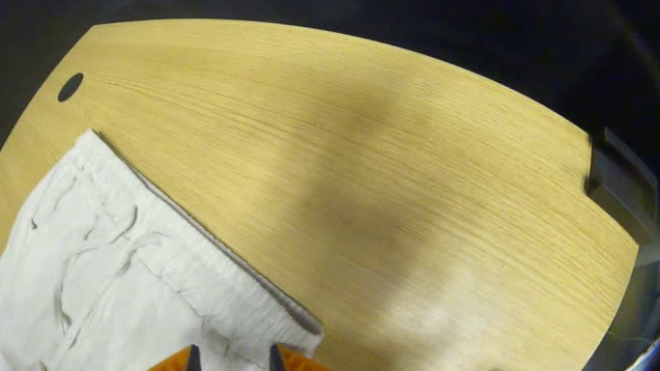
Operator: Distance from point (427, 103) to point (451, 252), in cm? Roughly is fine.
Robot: 10
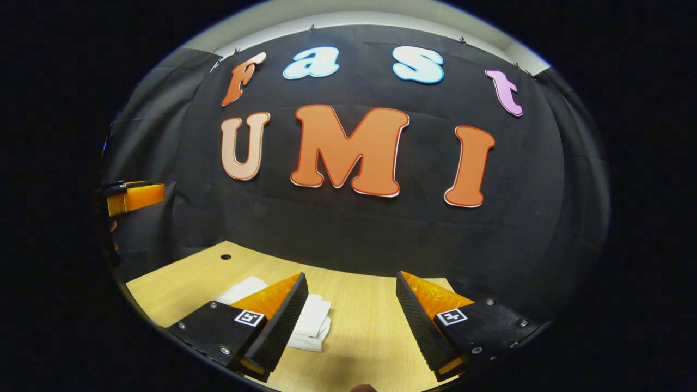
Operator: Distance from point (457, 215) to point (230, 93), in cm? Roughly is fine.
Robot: 117
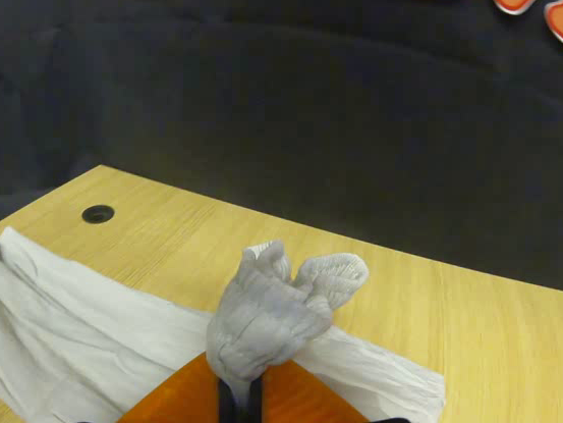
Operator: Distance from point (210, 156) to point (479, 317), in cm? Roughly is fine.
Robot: 48
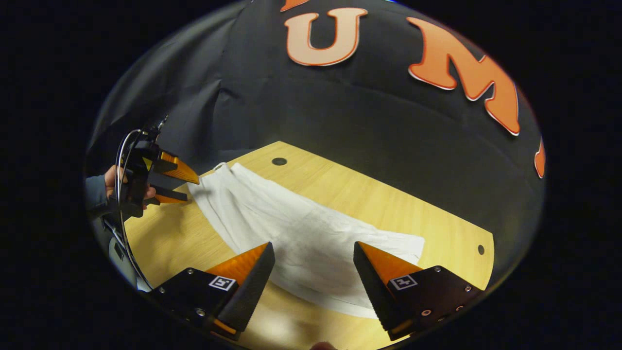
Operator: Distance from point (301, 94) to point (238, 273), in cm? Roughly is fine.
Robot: 57
